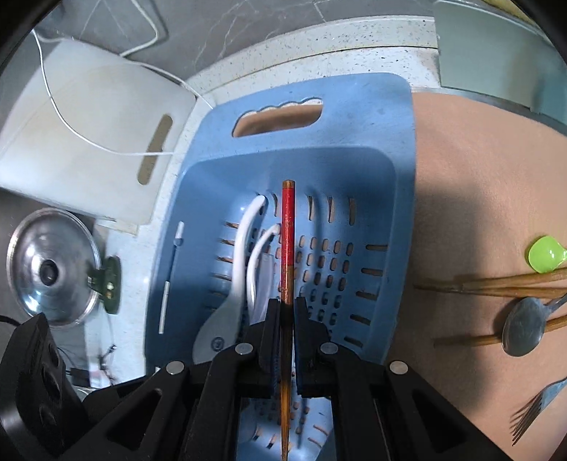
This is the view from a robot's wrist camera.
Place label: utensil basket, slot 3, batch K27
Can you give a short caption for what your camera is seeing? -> A gripper holds a chopstick above a plastic basket, with more utensils lying on the surface to the right.
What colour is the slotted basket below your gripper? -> The basket is blue.
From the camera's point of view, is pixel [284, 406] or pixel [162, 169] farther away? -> pixel [162, 169]
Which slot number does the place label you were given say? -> The label says slot 3.
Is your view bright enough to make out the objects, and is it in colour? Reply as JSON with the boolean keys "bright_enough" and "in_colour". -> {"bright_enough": true, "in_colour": true}
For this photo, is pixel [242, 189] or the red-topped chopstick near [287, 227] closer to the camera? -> the red-topped chopstick near [287, 227]
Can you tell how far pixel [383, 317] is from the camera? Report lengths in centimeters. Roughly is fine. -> approximately 8 cm
